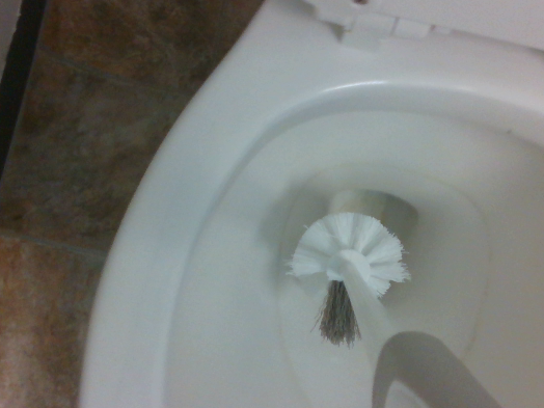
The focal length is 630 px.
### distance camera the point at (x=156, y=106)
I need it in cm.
About 69.0 centimeters.

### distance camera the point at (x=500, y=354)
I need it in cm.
About 45.4 centimeters.

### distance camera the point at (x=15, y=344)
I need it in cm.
About 63.3 centimeters.

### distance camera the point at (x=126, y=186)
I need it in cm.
About 67.1 centimeters.

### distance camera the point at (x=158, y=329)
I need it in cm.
About 27.6 centimeters.

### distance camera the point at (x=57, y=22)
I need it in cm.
About 68.4 centimeters.

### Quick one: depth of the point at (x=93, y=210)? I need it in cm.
It's about 66.3 centimeters away.

